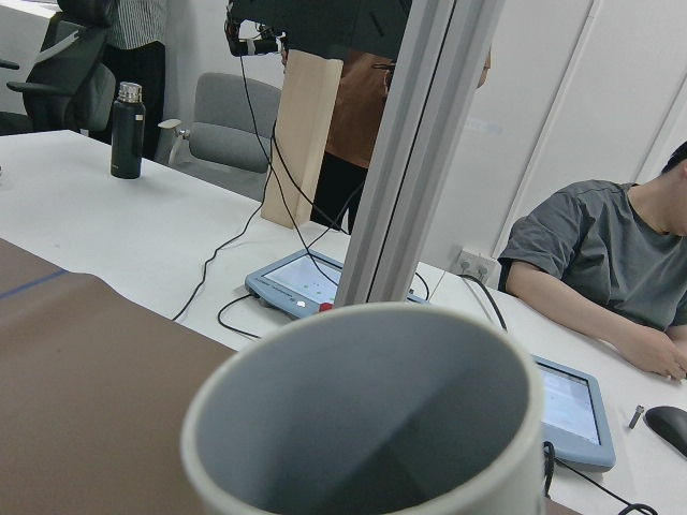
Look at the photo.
Is the separation between the point at x=587, y=88 and the camera under 480 centimeters? Yes or no? Yes.
How far is the point at x=648, y=212 away from the point at x=564, y=330 in cm? Leave out the unit. 40.8
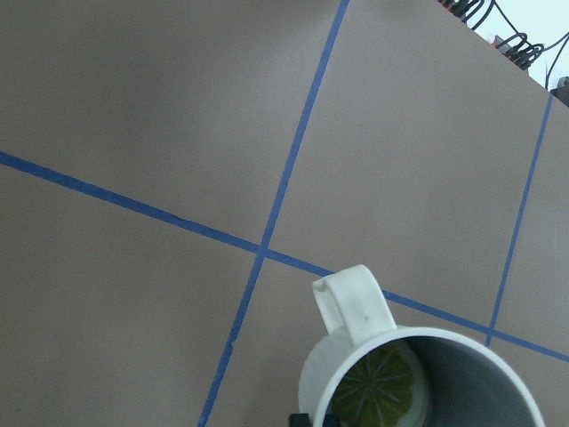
Is the separation between the point at x=559, y=72 and the camera under 200 centimeters? Yes or no? Yes.
How far is the point at x=2, y=127 away from the point at x=86, y=223 in cm? Leave out the unit. 10.6
